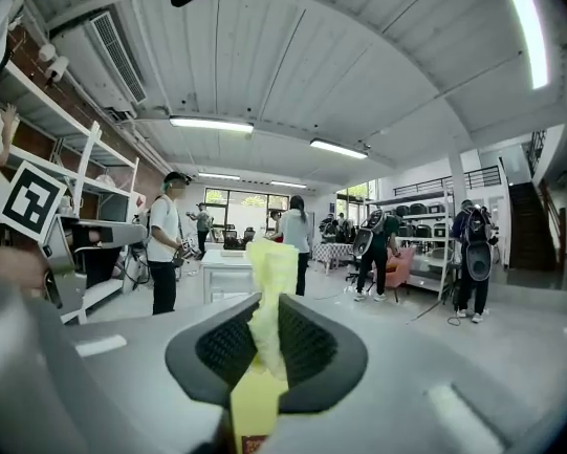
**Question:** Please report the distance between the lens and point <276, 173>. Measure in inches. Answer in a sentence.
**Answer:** In this image, the depth of point <276, 173> is roughly 167.6 in.

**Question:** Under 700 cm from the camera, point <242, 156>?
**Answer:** yes

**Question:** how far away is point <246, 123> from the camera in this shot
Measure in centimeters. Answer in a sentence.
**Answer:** Looking through the camera, point <246, 123> is about 186.0 cm away.

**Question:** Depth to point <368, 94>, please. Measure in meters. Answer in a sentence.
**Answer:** In camera coordinates, point <368, 94> has a depth of 1.525 m.

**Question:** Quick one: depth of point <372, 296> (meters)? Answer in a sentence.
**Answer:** In this image, the depth of point <372, 296> is roughly 2.378 m.

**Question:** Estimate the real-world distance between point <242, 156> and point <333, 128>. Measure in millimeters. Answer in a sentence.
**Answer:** Point <333, 128> lies at a distance from point <242, 156> of about 2202 mm.

